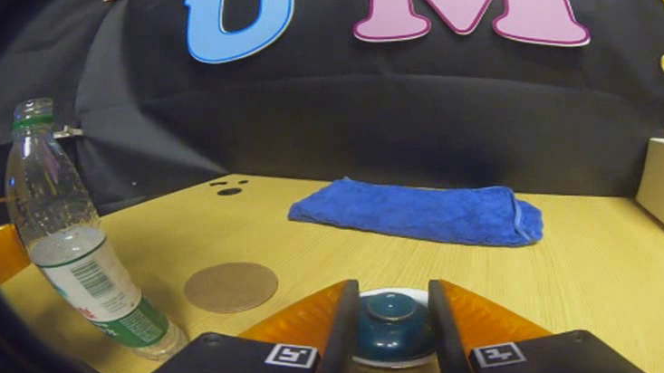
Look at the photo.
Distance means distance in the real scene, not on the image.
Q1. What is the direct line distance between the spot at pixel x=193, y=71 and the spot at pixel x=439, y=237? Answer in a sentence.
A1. The distance separating the spot at pixel x=193, y=71 and the spot at pixel x=439, y=237 is roughly 69 cm.

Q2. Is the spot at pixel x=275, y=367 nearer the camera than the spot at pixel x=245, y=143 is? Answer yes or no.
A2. Yes.

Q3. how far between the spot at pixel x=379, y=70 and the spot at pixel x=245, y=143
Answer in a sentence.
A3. The estimated distance from the spot at pixel x=245, y=143 to the spot at pixel x=379, y=70 is 35 cm.

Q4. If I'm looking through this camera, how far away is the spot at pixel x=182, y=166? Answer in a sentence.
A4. The spot at pixel x=182, y=166 has a depth from the camera of 68 cm.

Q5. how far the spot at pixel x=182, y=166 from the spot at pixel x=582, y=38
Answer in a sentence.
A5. Between the spot at pixel x=182, y=166 and the spot at pixel x=582, y=38, the distance is 96 cm.

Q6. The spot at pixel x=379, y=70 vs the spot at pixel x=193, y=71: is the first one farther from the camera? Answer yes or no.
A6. No.

